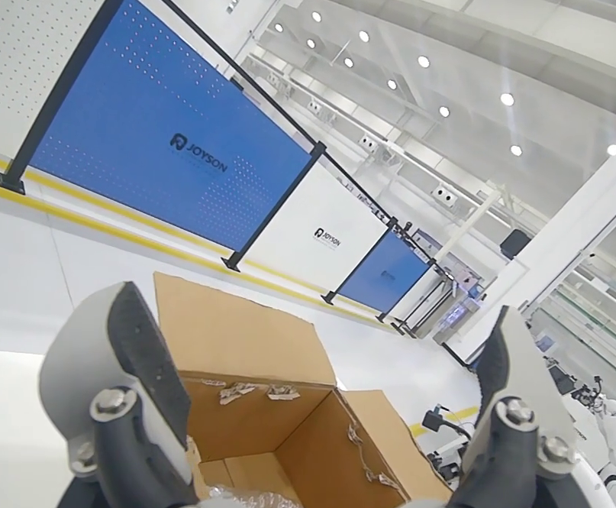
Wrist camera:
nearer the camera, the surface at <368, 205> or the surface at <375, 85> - The surface at <368, 205>
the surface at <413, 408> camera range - 3.23 m
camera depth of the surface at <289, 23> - 10.38 m
